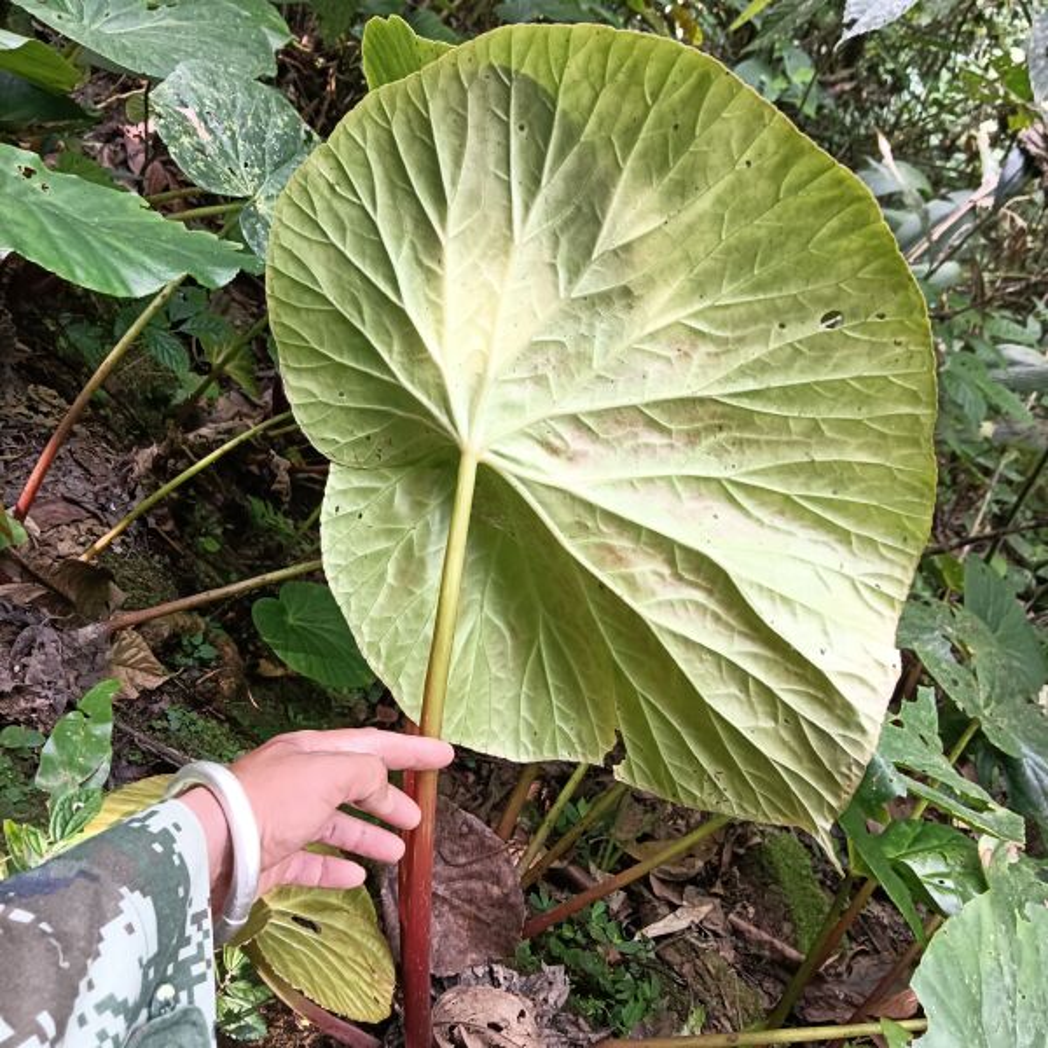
How far away does the dry fallen leaf at 467,895 sit from the point where this was shot? Answer in mm. Just the number.
Answer: 843
I'm curious how wide the green foliage at 617,411 is. Answer in mm. Just the number.
Answer: 297
What gripper opening do I need for the dry fallen leaf at 467,895? Answer in mm. Just the number.
Answer: 88
